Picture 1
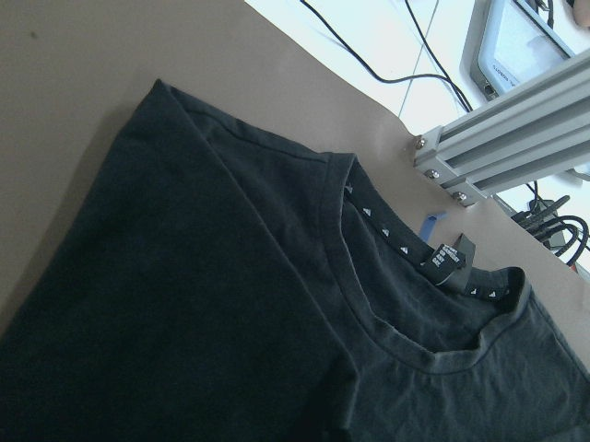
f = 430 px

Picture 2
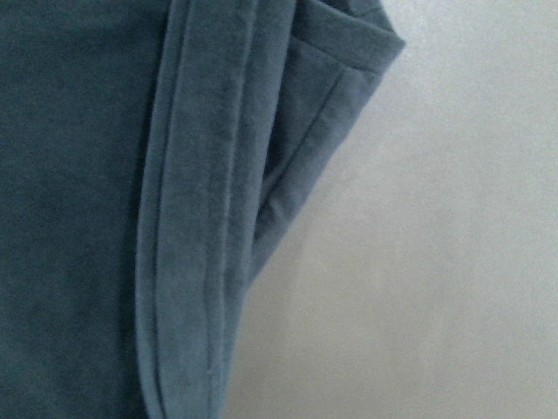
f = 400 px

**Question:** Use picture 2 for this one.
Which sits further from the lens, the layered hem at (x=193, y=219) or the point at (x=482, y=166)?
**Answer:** My answer is the point at (x=482, y=166).

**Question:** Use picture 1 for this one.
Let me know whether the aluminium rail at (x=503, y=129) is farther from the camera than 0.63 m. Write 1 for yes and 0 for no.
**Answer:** 0

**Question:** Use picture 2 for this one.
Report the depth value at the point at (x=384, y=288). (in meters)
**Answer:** It's about 0.160 m away.

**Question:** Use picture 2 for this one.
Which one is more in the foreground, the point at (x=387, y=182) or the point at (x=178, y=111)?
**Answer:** Closer: the point at (x=178, y=111)

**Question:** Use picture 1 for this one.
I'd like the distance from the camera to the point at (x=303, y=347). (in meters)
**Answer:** 0.239 m or so.

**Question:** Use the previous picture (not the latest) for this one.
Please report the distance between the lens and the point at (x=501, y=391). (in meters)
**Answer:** Roughly 0.325 m.

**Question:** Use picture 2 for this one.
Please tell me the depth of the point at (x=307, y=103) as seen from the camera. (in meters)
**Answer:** It's 0.145 m away.

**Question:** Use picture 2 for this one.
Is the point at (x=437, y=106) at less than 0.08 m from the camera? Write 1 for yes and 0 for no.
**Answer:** 0

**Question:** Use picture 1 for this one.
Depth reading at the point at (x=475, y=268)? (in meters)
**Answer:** Roughly 0.340 m from the viewpoint.

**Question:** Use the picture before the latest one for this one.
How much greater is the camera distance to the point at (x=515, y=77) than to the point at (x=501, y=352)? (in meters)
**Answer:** About 0.279 m further away.

